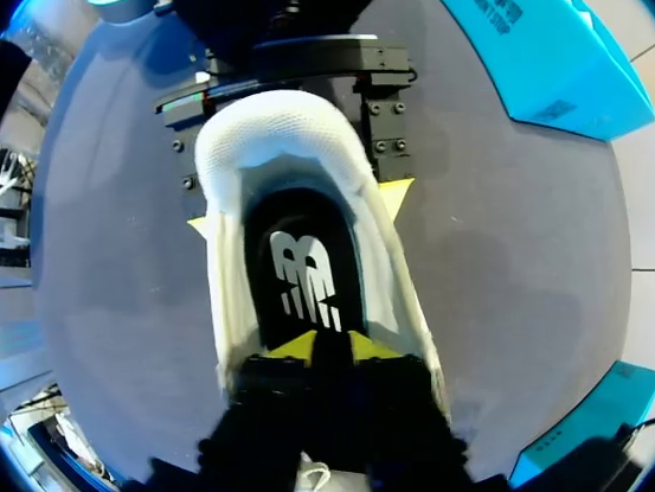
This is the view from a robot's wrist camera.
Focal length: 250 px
What distance is the black insole at [300, 270] from the camera at in millimetres? Just the number.
Answer:
116
Tell me the distance between the camera and the spot at [192, 62]. I need it in millimetres. Just the number.
Answer:
172
Does the spot at [216, 376] sit beyond the 130 millimeters mark from the camera? Answer yes or no.
Answer:
Yes.
